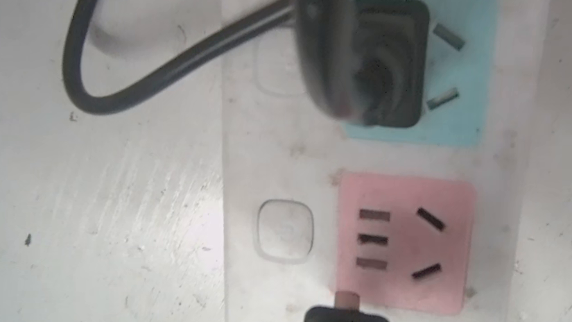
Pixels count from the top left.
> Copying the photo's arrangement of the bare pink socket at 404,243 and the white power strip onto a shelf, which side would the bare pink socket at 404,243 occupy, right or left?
left
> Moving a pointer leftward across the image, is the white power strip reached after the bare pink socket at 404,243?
no
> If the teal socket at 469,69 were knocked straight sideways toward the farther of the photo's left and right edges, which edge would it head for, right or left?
left
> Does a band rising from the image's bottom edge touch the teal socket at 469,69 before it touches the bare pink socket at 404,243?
no
